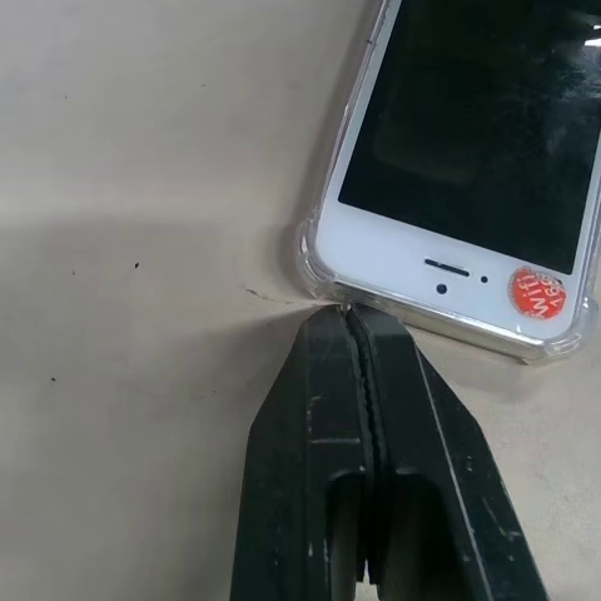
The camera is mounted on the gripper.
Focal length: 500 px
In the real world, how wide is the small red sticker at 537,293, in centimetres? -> approximately 1.2 cm
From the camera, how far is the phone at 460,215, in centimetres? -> approximately 10.1 cm
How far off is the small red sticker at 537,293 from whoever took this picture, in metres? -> approximately 0.099 m
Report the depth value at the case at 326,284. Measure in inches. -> approximately 3.9 in
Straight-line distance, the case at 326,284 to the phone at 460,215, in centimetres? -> approximately 3.1 cm
